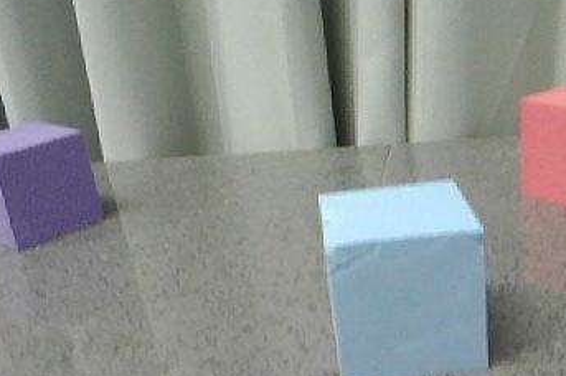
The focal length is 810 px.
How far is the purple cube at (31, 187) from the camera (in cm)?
53.5
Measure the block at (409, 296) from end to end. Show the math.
Physical size ~ 8.1 cm
Edge pixels: (397, 187), (419, 375)
Size in pixels = sqrt((419 - 397)**2 + (375 - 187)**2) = 189 px
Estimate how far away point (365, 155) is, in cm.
61.3
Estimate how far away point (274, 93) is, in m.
0.640
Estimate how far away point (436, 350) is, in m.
0.321
